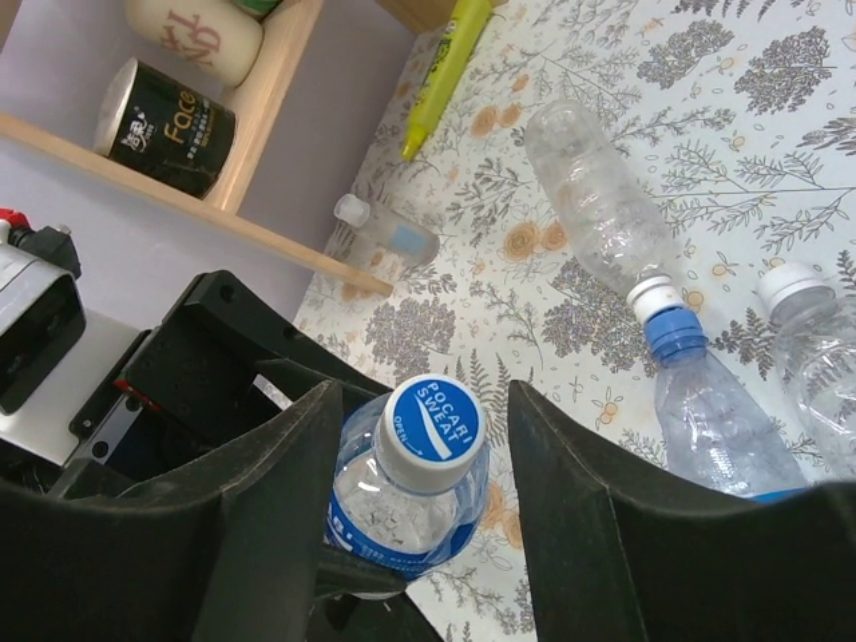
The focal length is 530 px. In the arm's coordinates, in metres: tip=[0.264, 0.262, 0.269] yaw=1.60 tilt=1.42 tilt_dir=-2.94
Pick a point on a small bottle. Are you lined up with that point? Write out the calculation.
Small bottle: pixel (389, 238)
Spot straight below the gripper: (423, 394)
Gap right in the picture ≈ -0.251 m
Gap up in the picture ≈ 0.281 m
Picture right, in the arm's axes = (cos(yaw), sin(yaw)) = (cos(1.60), sin(1.60)) = (-0.029, 1.000)
Picture up, in the arm's axes = (-sin(yaw), cos(yaw)) = (-1.000, -0.029)
Move = gap right × picture right + gap up × picture up = -0.251 × (-0.029, 1.000) + 0.281 × (-1.000, -0.029) = (-0.274, -0.259) m
New position = tip + move = (0.264, 0.262) + (-0.274, -0.259) = (-0.010, 0.003) m
Length of the move = √((-0.274)² + (-0.259)²) = 0.377 m
Lined up (within 0.02 m)? 0.377 ≥ 0.02, so no
